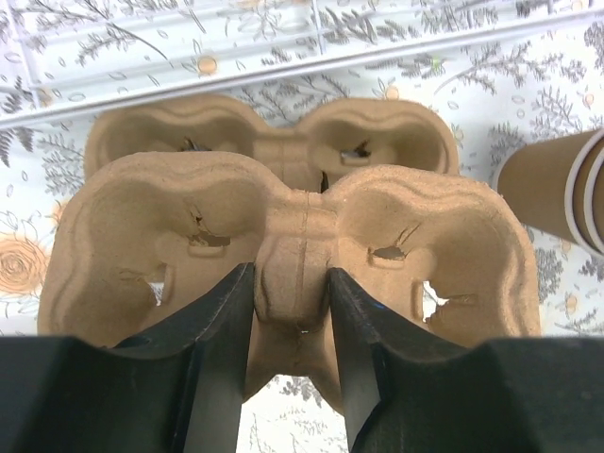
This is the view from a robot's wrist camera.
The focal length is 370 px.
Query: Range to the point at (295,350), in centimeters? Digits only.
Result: 14.8
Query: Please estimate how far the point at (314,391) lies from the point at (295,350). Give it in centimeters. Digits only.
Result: 19.2
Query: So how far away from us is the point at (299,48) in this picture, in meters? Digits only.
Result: 0.268
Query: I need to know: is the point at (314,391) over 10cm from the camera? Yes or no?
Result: yes
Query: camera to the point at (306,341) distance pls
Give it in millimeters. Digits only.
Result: 148
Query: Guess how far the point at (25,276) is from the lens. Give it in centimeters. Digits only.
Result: 27.3
